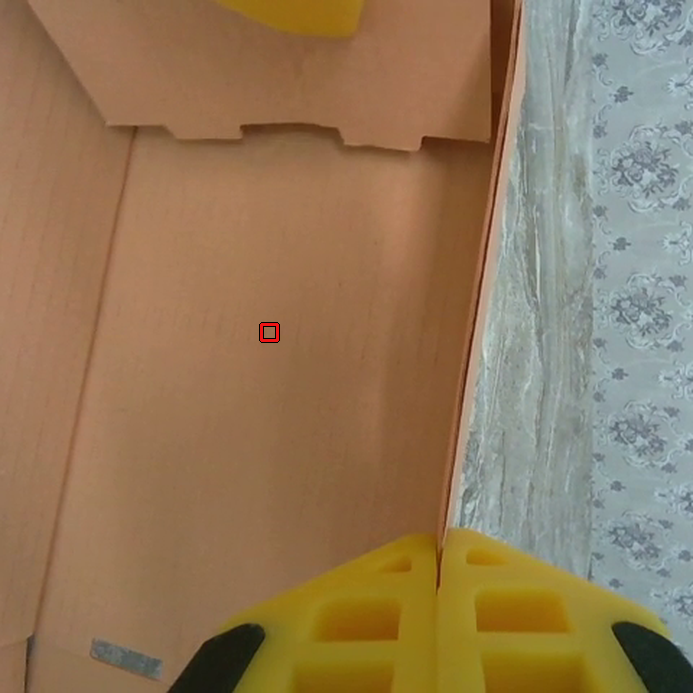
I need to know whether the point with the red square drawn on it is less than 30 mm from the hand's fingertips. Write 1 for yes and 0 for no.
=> 0
